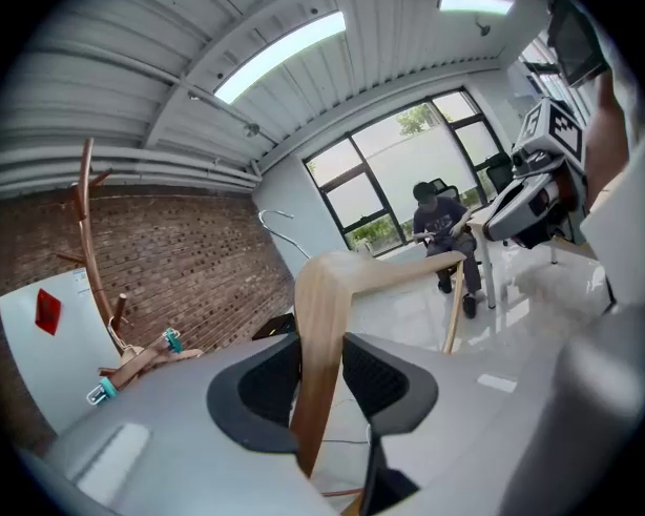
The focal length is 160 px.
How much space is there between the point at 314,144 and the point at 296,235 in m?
1.607

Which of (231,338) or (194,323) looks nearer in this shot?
(194,323)

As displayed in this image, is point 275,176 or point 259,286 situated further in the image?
point 275,176

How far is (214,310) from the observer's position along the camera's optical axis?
1391mm

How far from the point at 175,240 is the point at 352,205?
2555 mm

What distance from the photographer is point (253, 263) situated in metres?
2.174

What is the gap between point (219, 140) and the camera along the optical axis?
1.531 meters

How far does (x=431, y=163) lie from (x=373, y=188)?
43.77 inches

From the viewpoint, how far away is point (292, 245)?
2.804 metres

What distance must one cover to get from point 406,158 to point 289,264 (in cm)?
279.0

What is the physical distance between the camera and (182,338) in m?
0.989

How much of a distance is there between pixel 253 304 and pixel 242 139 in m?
2.293

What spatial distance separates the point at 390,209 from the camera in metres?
2.462

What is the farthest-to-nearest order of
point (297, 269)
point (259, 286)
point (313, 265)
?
point (297, 269) → point (259, 286) → point (313, 265)

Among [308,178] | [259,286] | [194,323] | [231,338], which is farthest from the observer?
[308,178]

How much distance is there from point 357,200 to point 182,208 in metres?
2.557

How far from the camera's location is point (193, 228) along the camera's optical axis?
1.488 m

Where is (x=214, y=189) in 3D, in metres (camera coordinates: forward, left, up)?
(1.972, 1.616, 1.024)

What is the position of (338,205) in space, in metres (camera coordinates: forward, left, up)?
(2.693, -0.290, 0.929)

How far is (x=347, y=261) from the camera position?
12.5 cm

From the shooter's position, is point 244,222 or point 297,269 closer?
point 244,222

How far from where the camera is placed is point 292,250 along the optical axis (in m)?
2.829

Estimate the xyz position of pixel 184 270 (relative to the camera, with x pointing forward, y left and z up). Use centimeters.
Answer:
(124.7, 135.3, -13.3)
